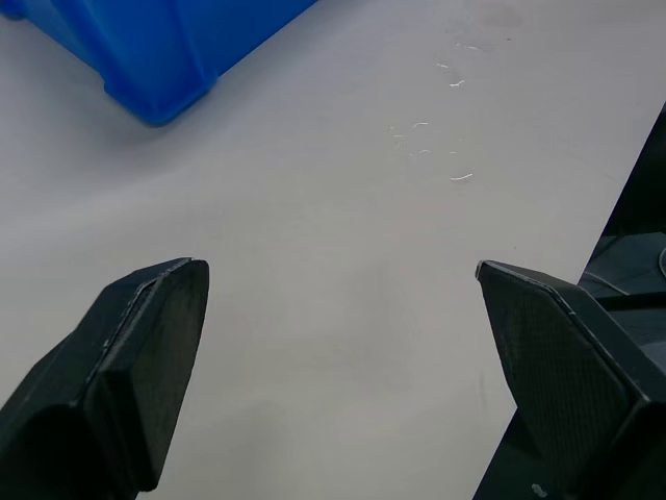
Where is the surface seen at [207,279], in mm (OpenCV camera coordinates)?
(-31, 7, 101)

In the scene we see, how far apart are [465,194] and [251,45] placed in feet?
0.527

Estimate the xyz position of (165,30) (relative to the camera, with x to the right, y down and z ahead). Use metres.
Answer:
(-0.081, -0.106, 0.196)

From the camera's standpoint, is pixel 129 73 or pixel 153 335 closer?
pixel 153 335

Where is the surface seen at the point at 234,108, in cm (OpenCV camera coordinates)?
(-5.7, -8.2, 23.9)

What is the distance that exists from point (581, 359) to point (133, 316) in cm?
7.0

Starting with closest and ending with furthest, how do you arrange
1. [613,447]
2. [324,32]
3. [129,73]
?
[613,447] → [129,73] → [324,32]

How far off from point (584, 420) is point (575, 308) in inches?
0.67

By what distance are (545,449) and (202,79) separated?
230 millimetres

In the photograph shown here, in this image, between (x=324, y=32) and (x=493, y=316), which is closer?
(x=493, y=316)

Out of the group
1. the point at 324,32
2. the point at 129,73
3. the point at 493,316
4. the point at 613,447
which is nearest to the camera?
the point at 613,447

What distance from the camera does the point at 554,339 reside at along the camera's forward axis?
0.069 m

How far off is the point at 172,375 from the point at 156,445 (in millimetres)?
12

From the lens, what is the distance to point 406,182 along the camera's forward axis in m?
0.216

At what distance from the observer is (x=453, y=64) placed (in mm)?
258

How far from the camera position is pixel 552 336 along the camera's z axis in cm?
6.9

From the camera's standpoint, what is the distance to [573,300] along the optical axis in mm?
68

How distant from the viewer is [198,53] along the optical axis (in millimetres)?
215

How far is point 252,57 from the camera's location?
261 mm

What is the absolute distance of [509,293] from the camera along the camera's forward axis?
8.5 centimetres

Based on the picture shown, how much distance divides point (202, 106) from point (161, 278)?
0.193 meters

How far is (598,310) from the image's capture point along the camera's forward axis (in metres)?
0.066
